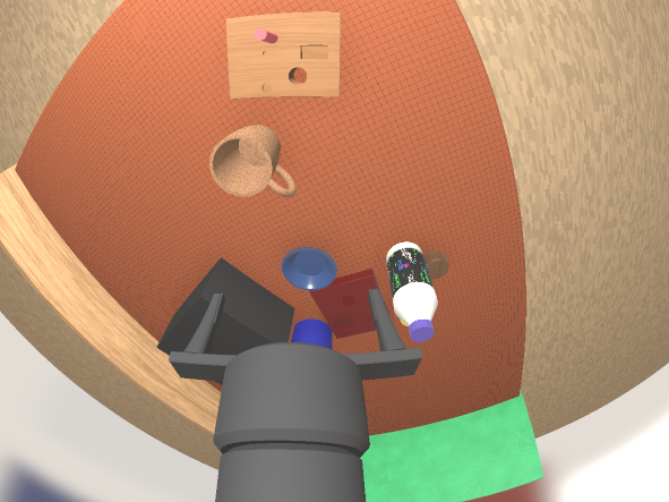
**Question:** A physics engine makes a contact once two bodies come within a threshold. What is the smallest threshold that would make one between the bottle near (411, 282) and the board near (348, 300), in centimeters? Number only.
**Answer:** 2.6

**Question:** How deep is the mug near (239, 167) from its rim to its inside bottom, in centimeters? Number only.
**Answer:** 7.9

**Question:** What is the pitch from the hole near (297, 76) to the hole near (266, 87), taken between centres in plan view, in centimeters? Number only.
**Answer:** 3.7

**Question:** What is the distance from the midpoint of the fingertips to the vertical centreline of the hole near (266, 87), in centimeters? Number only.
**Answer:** 11.1

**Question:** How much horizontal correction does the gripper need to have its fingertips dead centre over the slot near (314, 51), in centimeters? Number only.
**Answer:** 13.2

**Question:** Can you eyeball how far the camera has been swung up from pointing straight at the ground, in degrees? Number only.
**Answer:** 36

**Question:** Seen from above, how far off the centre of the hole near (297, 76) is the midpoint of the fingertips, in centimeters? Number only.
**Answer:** 10.8

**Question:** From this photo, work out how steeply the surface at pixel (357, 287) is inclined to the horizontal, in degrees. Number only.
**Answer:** 0

